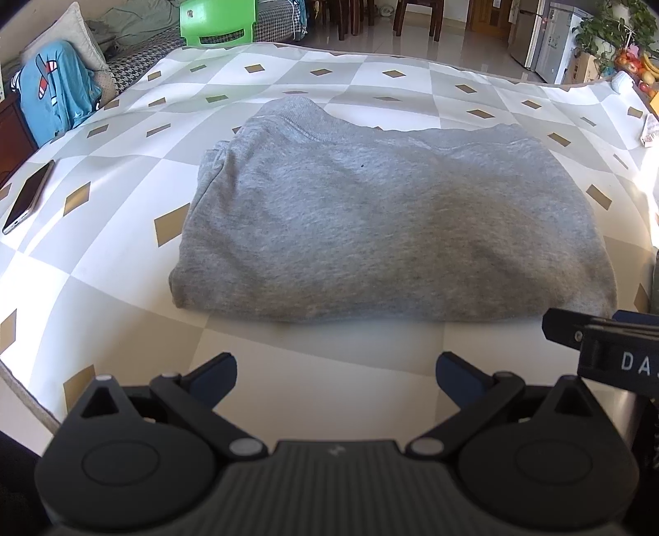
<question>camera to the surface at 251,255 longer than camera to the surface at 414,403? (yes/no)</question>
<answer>yes</answer>
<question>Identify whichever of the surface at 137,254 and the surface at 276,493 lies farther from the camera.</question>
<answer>the surface at 137,254</answer>
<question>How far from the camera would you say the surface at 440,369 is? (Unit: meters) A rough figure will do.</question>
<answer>0.13 m</answer>
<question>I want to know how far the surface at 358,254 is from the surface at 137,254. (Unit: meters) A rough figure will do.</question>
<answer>0.21 m</answer>
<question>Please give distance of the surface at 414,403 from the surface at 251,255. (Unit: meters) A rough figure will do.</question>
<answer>0.15 m</answer>
